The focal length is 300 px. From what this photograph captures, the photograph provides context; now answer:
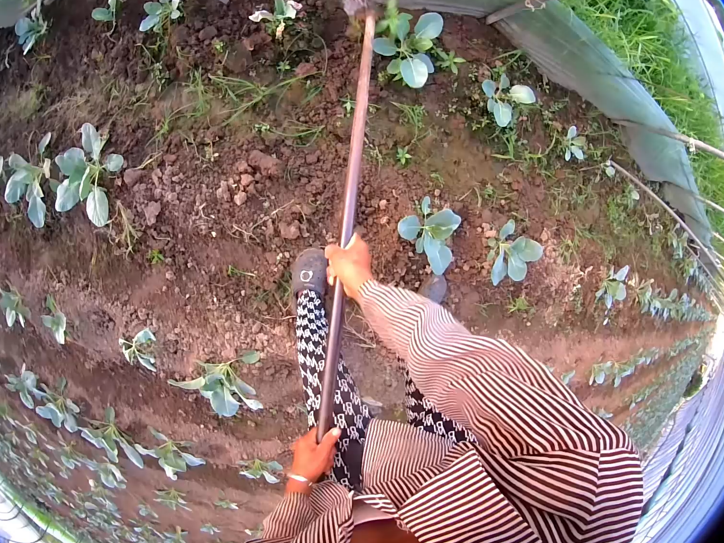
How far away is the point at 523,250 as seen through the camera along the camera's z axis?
3.152 feet

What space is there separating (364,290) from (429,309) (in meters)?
0.102

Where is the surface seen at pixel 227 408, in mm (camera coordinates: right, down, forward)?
(-482, 513, 919)

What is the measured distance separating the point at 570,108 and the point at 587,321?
4.042 feet

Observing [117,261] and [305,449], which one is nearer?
[305,449]

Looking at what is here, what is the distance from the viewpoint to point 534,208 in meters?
1.094

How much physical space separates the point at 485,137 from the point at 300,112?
2.273ft

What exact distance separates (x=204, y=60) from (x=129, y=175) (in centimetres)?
44.3

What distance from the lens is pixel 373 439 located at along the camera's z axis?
18.83 inches

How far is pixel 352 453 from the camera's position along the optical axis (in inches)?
19.33

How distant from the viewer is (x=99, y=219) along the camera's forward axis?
24.89 inches

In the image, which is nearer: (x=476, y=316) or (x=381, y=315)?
(x=381, y=315)

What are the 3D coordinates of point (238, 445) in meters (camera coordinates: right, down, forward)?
(-0.558, 0.825, 1.117)

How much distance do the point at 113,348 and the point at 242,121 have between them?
3.377 ft

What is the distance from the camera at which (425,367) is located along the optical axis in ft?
1.220

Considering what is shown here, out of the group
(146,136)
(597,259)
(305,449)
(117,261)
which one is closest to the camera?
(305,449)

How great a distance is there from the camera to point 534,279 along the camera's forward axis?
1.146 meters

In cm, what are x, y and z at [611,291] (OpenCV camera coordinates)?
(132.0, 13.1, 113.4)

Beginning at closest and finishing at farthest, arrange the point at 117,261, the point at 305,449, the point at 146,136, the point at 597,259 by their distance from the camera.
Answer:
the point at 305,449, the point at 146,136, the point at 117,261, the point at 597,259

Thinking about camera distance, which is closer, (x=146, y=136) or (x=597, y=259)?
(x=146, y=136)

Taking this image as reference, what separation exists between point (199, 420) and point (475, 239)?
1433 mm

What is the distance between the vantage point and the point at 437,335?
0.371 m

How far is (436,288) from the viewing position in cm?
110.5
